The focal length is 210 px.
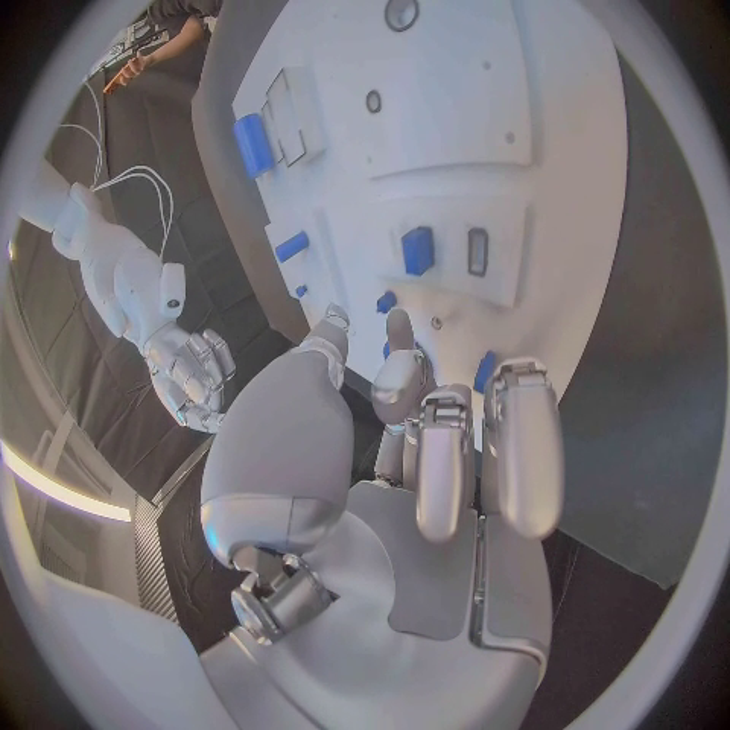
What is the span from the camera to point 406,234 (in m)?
0.122

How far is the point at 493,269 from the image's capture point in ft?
0.347

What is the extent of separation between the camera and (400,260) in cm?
15.5

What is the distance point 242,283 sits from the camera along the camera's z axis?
99.1 centimetres

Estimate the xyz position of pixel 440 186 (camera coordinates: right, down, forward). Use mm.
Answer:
(44, -88, 105)

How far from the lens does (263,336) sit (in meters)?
1.241

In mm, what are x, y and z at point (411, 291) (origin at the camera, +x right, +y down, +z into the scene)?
(37, -52, 174)

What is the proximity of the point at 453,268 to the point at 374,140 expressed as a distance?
0.088 meters

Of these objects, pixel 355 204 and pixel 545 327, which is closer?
pixel 545 327

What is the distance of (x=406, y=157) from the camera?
0.101 meters

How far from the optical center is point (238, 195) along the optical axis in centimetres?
31.3

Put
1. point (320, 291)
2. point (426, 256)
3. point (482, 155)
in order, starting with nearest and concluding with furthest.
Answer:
point (482, 155), point (426, 256), point (320, 291)

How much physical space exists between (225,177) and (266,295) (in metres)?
0.270

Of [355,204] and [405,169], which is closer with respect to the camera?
[405,169]

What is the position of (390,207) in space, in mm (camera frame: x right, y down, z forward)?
(16, -93, 135)

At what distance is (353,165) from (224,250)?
1047mm

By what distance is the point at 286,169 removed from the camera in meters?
0.187

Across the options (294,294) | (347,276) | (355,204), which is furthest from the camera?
(294,294)

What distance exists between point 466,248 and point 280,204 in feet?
0.796

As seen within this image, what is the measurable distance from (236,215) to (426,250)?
18.49 inches

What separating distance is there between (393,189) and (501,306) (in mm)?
99

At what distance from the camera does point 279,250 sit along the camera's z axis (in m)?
0.196

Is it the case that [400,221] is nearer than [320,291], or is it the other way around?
[400,221]
